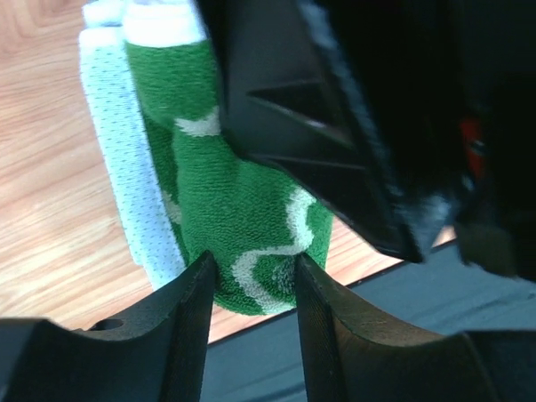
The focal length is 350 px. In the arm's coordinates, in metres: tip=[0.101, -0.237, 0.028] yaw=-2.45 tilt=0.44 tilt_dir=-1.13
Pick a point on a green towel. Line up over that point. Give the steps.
Green towel: pixel (238, 209)
Spot straight below the gripper: (254, 263)
Offset right in the picture ≈ -0.008 m
Offset up in the picture ≈ 0.033 m
Picture right, in the arm's axes = (cos(yaw), sin(yaw)) = (cos(-2.45), sin(-2.45)) = (-0.770, -0.638)
Picture up, in the arm's axes = (-sin(yaw), cos(yaw)) = (0.638, -0.770)
Move = offset right × picture right + offset up × picture up = -0.008 × (-0.770, -0.638) + 0.033 × (0.638, -0.770) = (0.027, -0.020) m
New position = tip + move = (0.101, -0.237) + (0.027, -0.020) = (0.128, -0.257) m
Length of the move = √(0.027² + (-0.020)²) = 0.034 m
Lined up already (within 0.02 m)? 0.034 ≥ 0.02, so no
